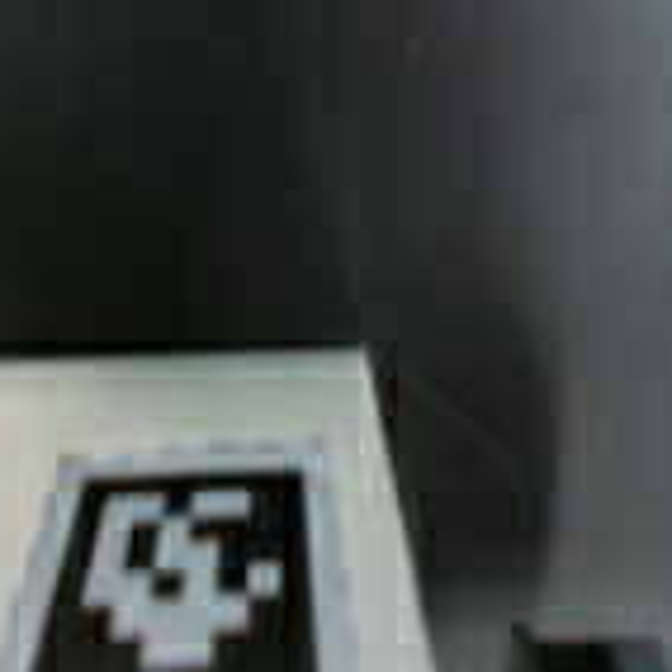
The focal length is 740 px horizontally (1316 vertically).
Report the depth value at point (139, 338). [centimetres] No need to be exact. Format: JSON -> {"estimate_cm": 8}
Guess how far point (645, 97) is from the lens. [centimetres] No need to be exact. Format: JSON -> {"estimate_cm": 8}
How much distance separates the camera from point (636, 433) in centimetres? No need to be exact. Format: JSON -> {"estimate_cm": 9}
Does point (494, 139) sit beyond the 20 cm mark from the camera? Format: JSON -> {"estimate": false}
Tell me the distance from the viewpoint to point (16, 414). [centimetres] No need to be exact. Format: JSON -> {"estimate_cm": 7}
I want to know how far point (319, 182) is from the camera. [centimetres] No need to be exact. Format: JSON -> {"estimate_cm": 8}
